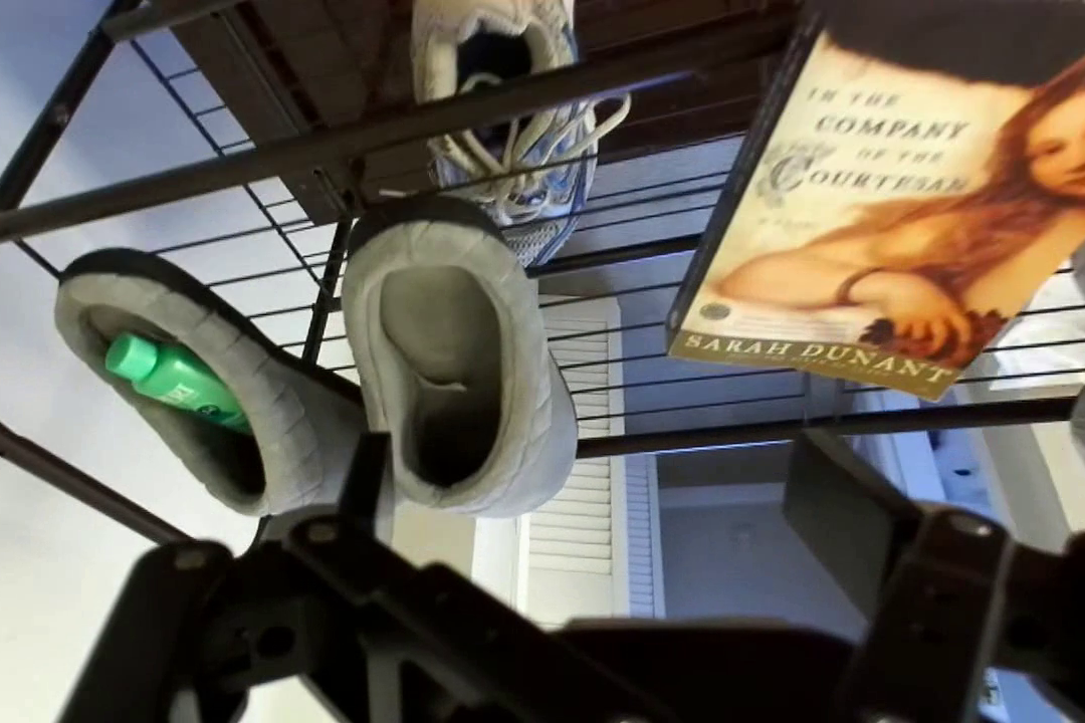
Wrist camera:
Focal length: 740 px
When shrinking the frame from the left edge only, which survives the crop longest, the book seen at (904, 212) or the green bottle seen at (172, 378)?
The book
If a cover slid in from the right edge of the image, would the book seen at (904, 212) be hidden after or before the green bottle seen at (172, 378)?
Before
If a hook dragged the grey slipper seen at (270, 473) horizontally until it reached the nearer side edge of the picture, would it move right or left?
Left
